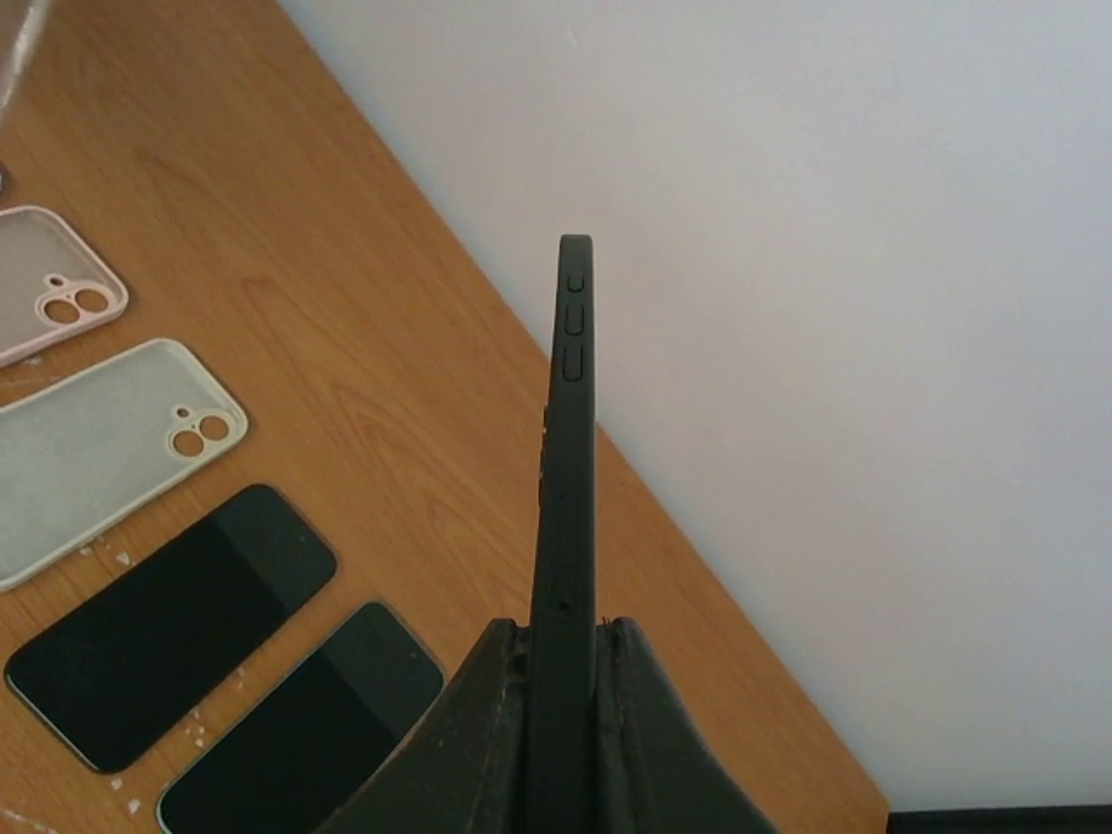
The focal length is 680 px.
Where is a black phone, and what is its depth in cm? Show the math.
Location: (132, 659)
Edges: (128, 572), (223, 677)
Size in the image = sqrt((223 - 128)^2 + (677 - 572)^2) = 142 px
Actual size: about 7.1 cm
Distance from the camera = focal length * actual size / size in the image = 680 * 7.1 / 142 = 34.0 cm
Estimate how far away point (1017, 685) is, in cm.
52.6
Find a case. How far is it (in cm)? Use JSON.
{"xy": [101, 442], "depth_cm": 35.2}
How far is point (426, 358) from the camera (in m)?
0.523
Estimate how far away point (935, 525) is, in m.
0.503
